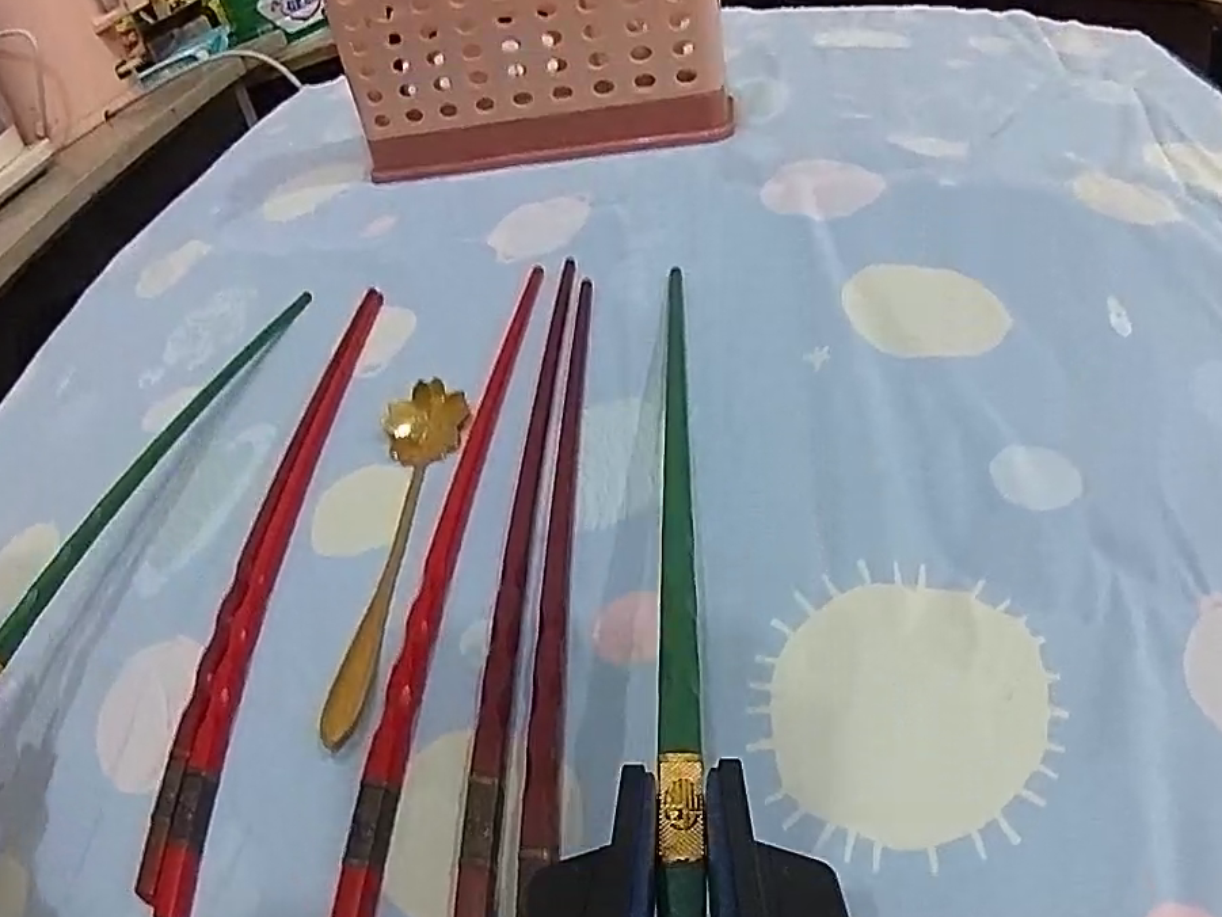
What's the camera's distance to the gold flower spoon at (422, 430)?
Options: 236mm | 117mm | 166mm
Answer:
236mm
